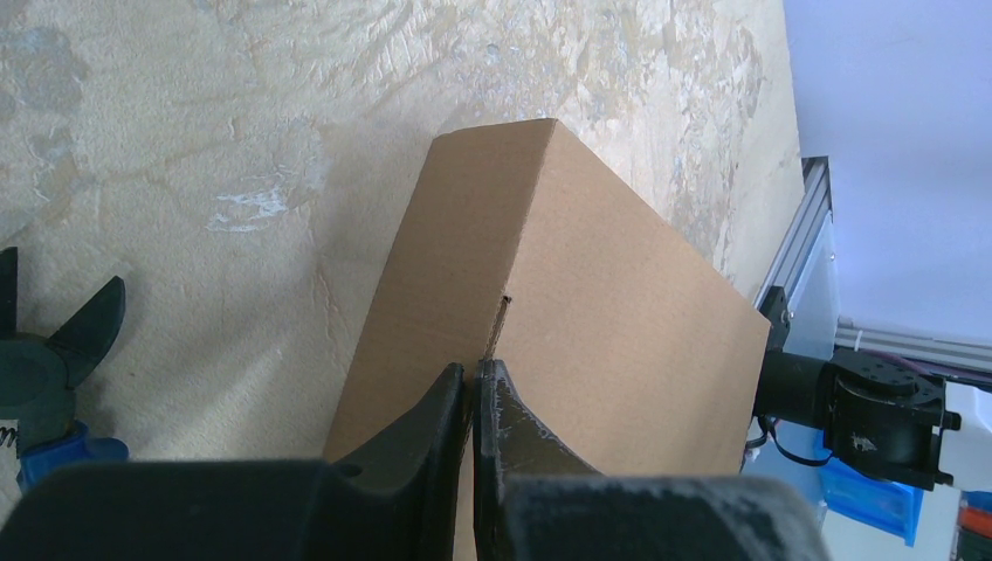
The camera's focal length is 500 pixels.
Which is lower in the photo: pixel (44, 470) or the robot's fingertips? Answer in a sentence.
Pixel (44, 470) is lower in the photo.
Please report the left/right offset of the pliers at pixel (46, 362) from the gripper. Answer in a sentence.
My estimate is 0.096 m to the left.
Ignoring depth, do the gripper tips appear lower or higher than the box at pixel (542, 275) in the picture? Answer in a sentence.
In the picture, the gripper tips appear lower than the box at pixel (542, 275).
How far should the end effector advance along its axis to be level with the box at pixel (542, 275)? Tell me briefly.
Looks like 0.027 m.
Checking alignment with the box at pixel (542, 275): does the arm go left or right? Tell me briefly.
Right, as far as I can tell.
